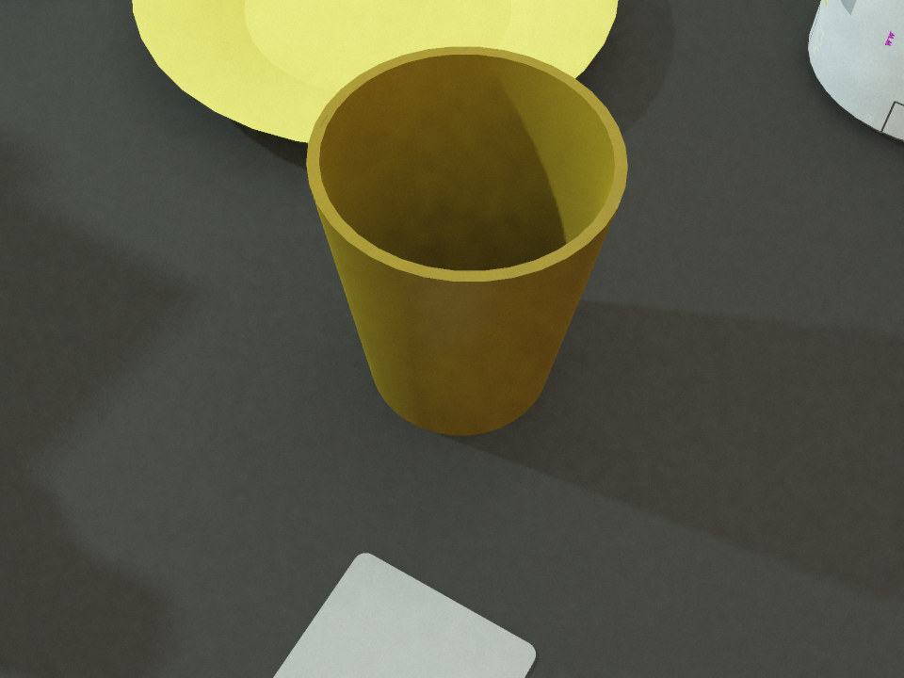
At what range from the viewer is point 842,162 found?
1.289 feet

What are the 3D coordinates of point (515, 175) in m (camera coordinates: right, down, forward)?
(0.017, -0.045, 0.318)

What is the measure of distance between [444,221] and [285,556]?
10.5 centimetres

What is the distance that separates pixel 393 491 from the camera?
1.048 feet

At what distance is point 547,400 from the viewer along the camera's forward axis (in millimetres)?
337

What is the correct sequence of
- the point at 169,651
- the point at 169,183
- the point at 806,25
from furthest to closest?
1. the point at 806,25
2. the point at 169,183
3. the point at 169,651

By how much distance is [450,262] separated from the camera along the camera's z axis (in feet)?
1.14

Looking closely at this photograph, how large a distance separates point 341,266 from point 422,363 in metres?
0.03

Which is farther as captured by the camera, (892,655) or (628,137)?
(628,137)

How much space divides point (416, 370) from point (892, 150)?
0.20 metres

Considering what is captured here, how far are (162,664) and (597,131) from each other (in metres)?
0.17

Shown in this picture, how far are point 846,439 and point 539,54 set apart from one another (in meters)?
0.17

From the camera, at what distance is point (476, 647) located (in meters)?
0.29

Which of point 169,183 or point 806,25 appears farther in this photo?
point 806,25

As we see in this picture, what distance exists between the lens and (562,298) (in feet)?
0.91

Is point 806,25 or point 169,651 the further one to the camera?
point 806,25

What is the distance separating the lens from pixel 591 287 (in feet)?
1.18

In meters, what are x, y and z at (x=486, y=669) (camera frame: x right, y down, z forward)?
(0.009, 0.083, 0.290)

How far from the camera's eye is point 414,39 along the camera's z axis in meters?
0.42

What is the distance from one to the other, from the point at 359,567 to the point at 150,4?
0.22 m

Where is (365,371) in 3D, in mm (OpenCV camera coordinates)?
(-25, 10, 342)

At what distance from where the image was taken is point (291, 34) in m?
0.42

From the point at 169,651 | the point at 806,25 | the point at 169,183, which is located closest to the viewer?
the point at 169,651
